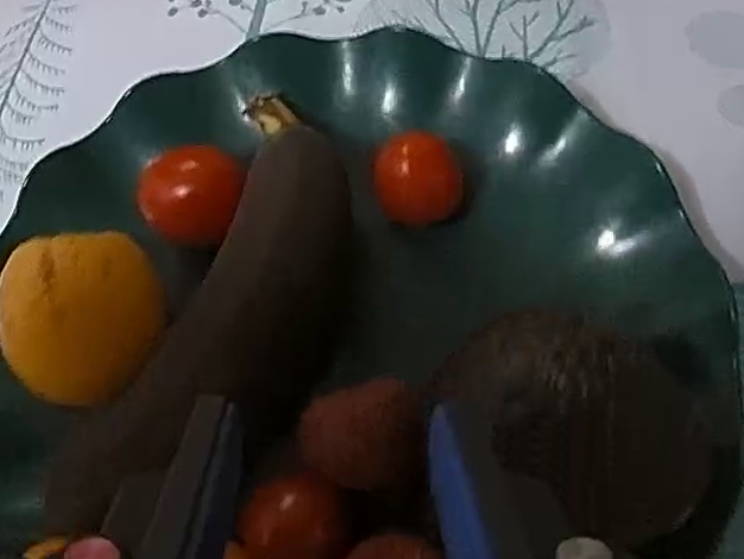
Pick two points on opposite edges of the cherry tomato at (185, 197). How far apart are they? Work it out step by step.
True span ≈ 3.1 cm
Opposite edges: (172, 240), (203, 145)
Apparent span = √((203 − 172)² + (240 − 145)²) = 100 px
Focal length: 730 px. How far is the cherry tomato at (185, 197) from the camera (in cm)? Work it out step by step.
Depth = focal length × true span ÷ apparent span = 730 × 3.1 ÷ 100 = 22.6 cm
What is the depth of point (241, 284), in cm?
19.3
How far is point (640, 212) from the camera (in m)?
0.198
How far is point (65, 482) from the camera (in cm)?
18.2
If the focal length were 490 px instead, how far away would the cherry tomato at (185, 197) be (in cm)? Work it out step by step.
Depth = focal length × true span ÷ apparent span = 490 × 3.1 ÷ 100 = 15.2 cm
